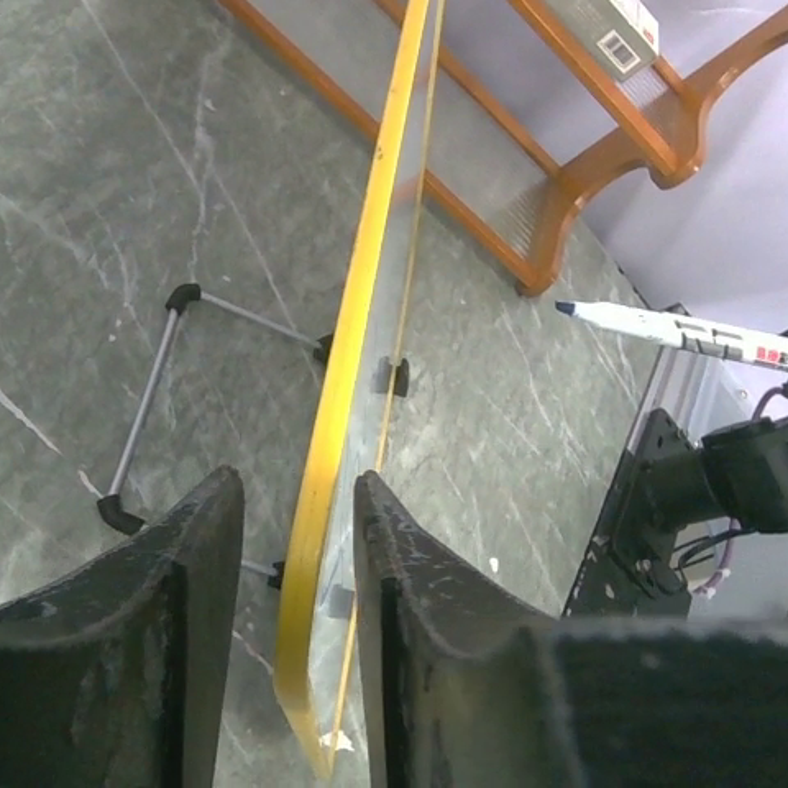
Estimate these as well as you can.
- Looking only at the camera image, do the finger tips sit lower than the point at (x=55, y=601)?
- No.
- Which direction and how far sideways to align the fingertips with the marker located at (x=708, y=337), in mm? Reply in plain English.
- Lining my fingers up with the marker located at (x=708, y=337) takes a sideways move of 117 millimeters to the right.
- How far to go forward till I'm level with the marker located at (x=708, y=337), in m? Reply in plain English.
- In the gripper's forward direction, the gap from the tips to the marker located at (x=708, y=337) measures 0.065 meters.
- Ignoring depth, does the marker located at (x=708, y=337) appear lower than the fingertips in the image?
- No.
